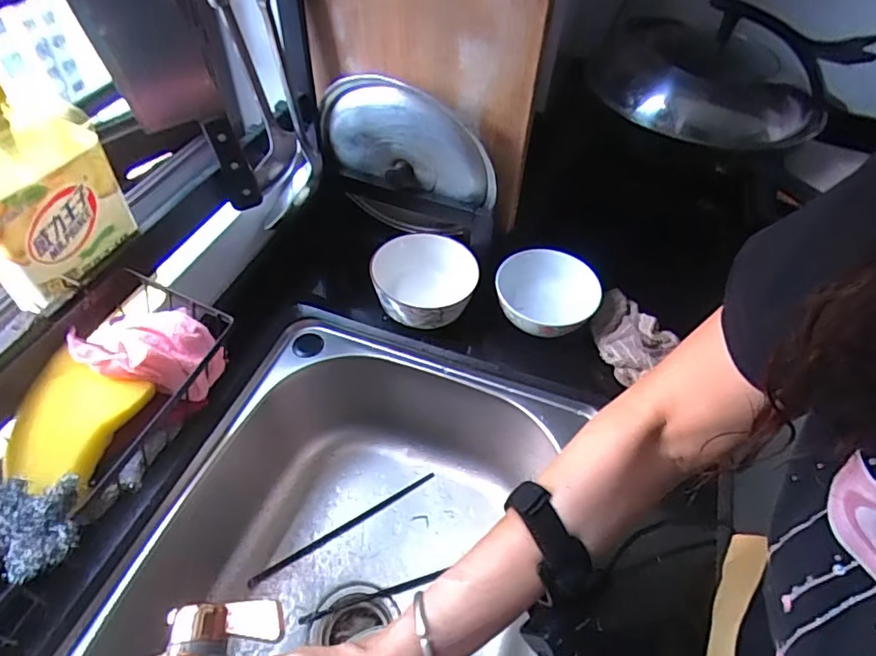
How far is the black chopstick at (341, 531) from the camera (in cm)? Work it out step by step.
Edge pixels: (247, 585), (434, 474)
Actual size ≈ 28.7 cm
Apparent size = √((434 - 247)² + (585 - 474)²) = 217 px
Focal length ≈ 550 px
Depth = focal length · actual size / apparent size = 550 · 28.7 / 217 = 72.7 cm
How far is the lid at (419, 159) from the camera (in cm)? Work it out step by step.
Edge pixels: (319, 113), (496, 200)
Actual size ≈ 23.4 cm
Apparent size = √((496 - 319)² + (200 - 113)²) = 197 px
Depth = focal length · actual size / apparent size = 550 · 23.4 / 197 = 65.3 cm
